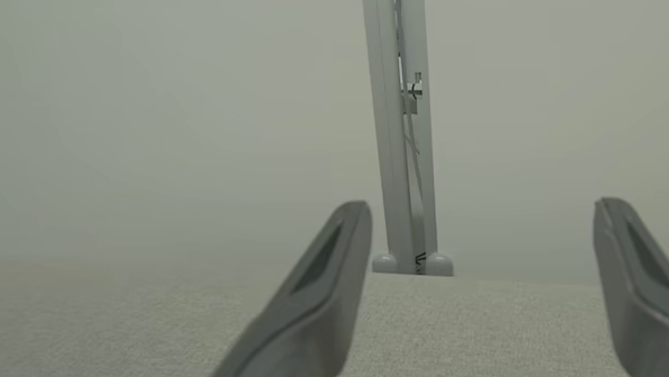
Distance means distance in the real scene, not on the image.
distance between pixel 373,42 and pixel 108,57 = 40.3cm
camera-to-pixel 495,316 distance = 41.0cm
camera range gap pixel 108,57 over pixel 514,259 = 15.4cm
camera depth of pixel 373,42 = 72.7cm
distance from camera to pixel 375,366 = 38.5cm
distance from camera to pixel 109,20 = 87.0cm
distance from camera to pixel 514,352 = 36.0cm
